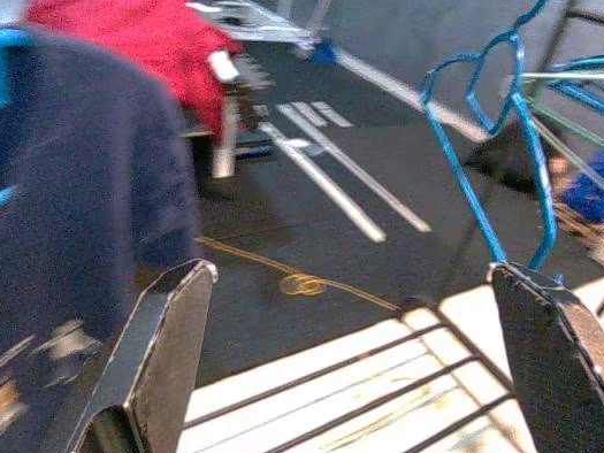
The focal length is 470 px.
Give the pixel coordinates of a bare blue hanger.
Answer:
(498, 138)

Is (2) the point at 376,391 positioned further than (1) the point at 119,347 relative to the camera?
Yes

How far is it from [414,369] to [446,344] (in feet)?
0.380

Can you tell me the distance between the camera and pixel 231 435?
0.905 m

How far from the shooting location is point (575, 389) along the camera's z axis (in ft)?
0.243

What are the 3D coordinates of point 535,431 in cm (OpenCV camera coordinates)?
(4.3, 3.7, 8.4)

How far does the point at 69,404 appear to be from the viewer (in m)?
0.068

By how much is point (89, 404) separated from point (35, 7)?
4.607 ft

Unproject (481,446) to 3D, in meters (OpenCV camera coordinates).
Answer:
(0.380, 0.467, 0.984)

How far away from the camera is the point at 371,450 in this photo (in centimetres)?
93.9

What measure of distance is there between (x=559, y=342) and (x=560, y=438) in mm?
16

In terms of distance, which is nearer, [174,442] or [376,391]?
[174,442]

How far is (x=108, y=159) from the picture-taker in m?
0.301

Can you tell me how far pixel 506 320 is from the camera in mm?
101

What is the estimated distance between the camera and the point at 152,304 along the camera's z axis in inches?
3.33

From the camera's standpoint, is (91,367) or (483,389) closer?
(91,367)

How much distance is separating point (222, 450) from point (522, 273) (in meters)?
0.893

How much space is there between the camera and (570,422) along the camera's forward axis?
7.4cm
